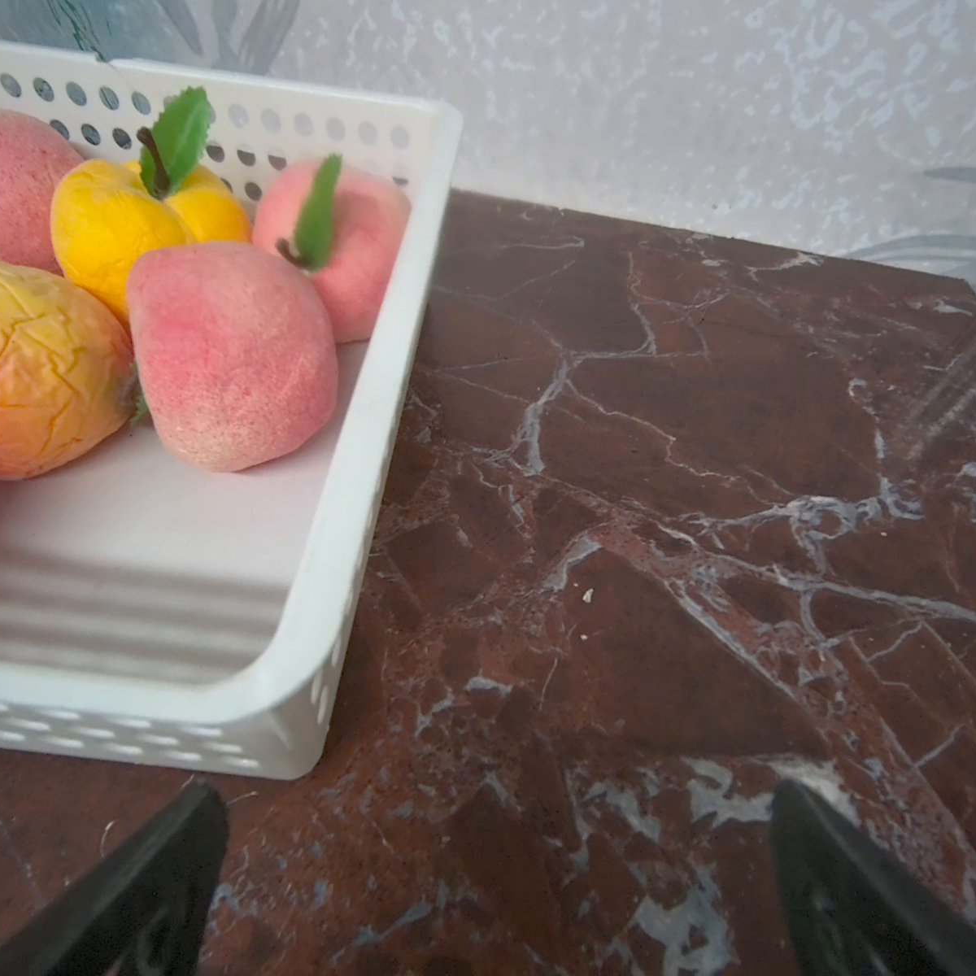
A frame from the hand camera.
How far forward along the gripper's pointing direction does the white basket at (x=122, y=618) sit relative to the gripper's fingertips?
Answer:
Approx. 3 inches.
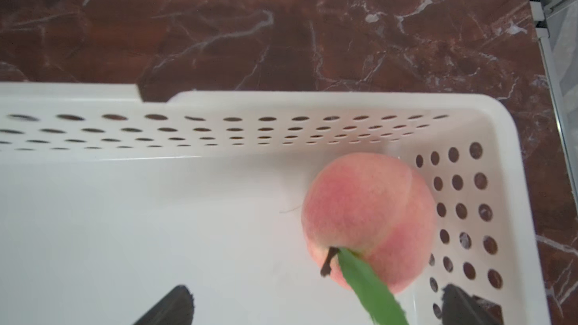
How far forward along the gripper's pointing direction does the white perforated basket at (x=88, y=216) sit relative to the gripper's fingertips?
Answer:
Approx. 2 inches.
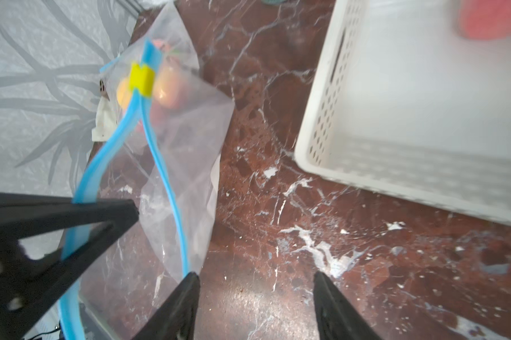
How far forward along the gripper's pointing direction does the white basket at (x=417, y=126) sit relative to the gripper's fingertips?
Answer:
Approx. 6 inches.
